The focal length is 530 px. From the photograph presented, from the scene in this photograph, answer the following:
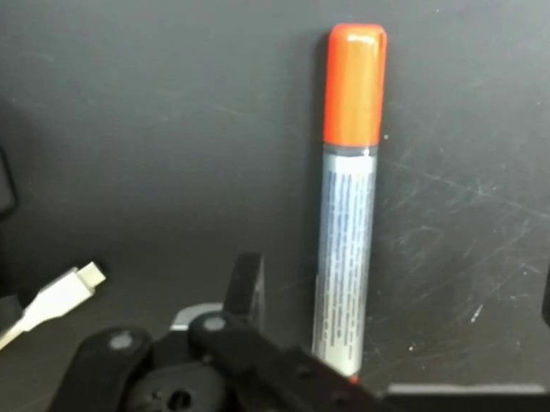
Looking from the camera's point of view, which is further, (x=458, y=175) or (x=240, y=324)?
(x=458, y=175)

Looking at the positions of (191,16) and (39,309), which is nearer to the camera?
(191,16)

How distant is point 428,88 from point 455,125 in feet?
0.06

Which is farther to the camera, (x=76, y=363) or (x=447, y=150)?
(x=447, y=150)

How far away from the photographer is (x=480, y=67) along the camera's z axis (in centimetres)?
17.4

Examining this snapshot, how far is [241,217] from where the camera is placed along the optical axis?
190 millimetres

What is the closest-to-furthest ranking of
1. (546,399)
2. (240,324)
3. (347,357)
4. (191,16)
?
(546,399), (240,324), (191,16), (347,357)

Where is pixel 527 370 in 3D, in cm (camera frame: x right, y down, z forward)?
(10.7, 7.0, 21.5)

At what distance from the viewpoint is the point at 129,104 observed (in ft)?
0.58

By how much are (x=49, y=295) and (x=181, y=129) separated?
2.96 inches

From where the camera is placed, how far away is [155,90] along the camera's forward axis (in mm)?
174

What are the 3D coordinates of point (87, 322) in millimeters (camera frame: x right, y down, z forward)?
(-70, 44, 202)

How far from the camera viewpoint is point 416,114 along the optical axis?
7.03 inches

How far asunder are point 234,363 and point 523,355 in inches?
6.38

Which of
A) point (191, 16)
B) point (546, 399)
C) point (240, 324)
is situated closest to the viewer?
point (546, 399)

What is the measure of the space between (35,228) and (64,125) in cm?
3.9

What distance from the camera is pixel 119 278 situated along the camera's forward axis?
196 mm

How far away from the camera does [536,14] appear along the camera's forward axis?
168mm

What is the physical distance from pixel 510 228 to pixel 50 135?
0.546 feet

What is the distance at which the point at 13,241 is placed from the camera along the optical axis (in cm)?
19.0

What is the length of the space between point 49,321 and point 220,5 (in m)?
0.13

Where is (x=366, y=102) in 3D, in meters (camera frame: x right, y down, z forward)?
(0.028, -0.031, 0.158)

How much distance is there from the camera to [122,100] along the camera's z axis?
175mm
